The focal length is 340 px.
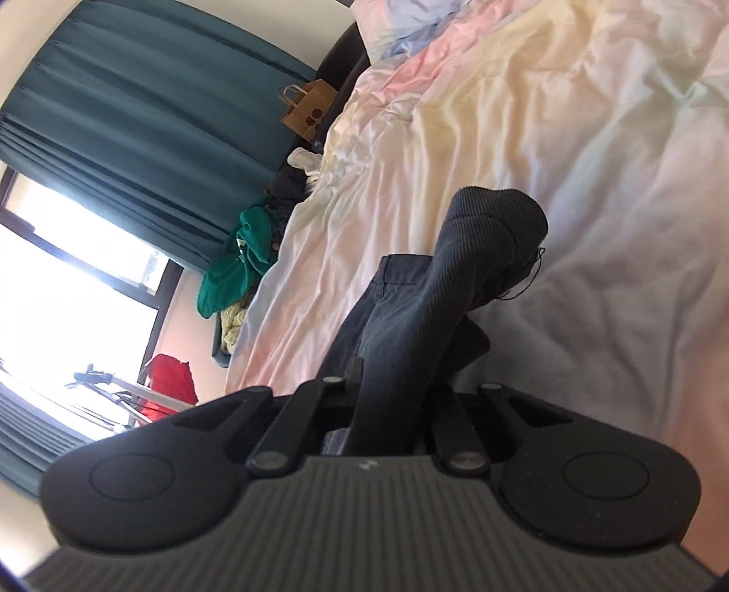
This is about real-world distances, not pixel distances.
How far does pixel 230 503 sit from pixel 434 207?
31.8cm

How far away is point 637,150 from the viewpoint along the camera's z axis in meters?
0.15

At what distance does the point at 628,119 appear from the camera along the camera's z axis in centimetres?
16.1

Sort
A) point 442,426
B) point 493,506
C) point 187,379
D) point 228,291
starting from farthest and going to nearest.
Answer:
1. point 228,291
2. point 187,379
3. point 442,426
4. point 493,506

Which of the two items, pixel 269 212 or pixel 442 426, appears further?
pixel 269 212

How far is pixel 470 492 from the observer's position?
4.7 cm

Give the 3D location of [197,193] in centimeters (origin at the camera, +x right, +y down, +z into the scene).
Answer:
(-88.9, -45.0, 154.8)

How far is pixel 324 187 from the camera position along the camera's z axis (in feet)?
2.02

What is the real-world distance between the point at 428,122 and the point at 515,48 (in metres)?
0.16

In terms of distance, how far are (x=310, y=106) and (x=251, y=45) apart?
0.70m

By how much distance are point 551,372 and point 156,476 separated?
0.18 metres

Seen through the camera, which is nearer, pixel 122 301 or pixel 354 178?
pixel 354 178

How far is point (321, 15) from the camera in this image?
1.30 metres

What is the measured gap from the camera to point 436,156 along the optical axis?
0.36 metres

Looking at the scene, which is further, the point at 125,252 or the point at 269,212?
the point at 125,252

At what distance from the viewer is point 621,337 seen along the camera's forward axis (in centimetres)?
13.1

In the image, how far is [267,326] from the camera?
551mm

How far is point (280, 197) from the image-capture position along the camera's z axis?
1319 millimetres

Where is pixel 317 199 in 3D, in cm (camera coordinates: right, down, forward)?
(-9.7, -14.8, 60.2)

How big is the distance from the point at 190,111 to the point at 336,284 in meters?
1.68

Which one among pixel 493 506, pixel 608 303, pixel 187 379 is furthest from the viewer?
pixel 187 379

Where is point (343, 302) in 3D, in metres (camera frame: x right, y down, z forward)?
(-0.033, 0.027, 0.415)

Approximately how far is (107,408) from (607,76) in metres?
2.56
